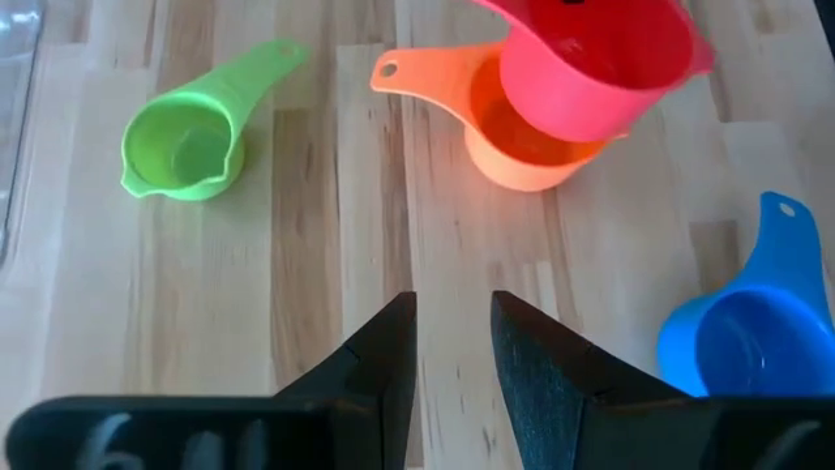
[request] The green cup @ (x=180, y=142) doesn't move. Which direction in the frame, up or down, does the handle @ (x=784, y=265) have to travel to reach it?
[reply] Up
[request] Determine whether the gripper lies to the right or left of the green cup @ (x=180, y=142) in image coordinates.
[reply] Right
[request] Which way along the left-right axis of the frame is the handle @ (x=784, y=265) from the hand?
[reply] Right
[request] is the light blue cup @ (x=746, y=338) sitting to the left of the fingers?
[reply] No
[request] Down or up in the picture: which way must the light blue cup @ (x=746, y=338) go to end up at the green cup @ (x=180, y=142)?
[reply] Up
